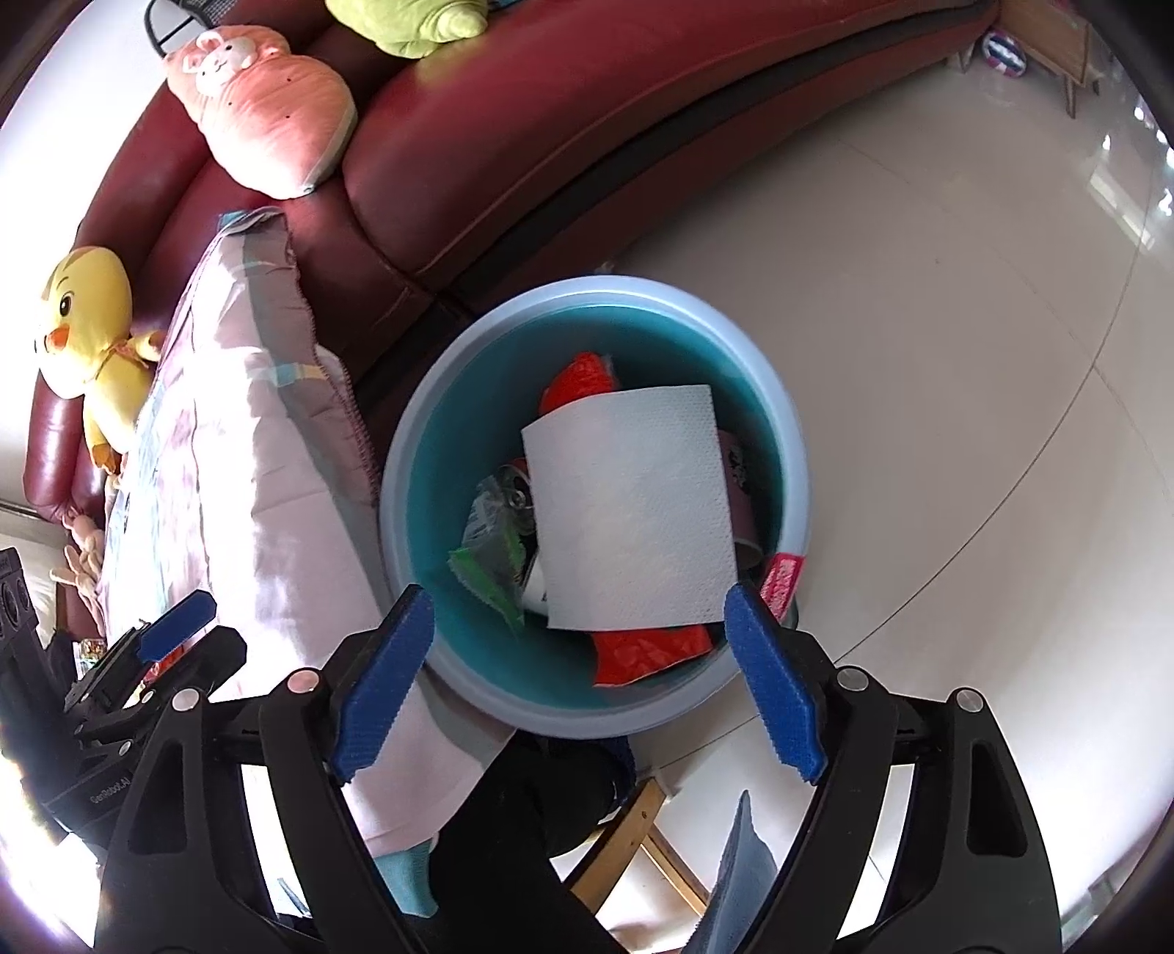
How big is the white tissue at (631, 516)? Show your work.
Actual size: about 13.1 cm
Edges: (614, 393), (647, 627)
Size in the image = sqrt((647 - 614)^2 + (627 - 393)^2) = 236 px
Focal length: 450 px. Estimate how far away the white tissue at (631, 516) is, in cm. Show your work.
Depth = focal length * actual size / size in the image = 450 * 13.1 / 236 = 25.0 cm
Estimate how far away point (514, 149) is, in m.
0.387
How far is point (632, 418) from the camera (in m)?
0.251
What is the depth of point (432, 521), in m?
0.280
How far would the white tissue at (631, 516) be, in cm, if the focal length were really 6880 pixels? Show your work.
Depth = focal length * actual size / size in the image = 6880 * 13.1 / 236 = 381.9 cm
